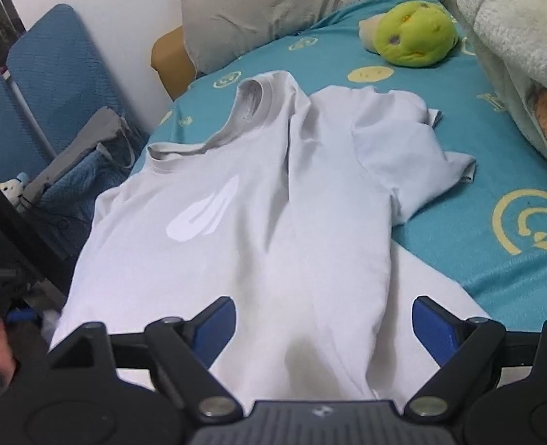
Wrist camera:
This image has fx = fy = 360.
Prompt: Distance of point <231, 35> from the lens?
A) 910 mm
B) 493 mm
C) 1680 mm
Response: A)

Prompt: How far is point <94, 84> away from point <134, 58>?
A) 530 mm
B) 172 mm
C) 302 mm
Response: B)

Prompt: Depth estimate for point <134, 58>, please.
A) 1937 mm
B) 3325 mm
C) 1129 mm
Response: C)

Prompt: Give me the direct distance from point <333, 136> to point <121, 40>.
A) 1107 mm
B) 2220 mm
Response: A)

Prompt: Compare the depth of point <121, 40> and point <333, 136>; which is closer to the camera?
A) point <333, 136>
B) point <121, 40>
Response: A)

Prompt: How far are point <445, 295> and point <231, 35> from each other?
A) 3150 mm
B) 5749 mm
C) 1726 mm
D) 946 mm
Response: D)

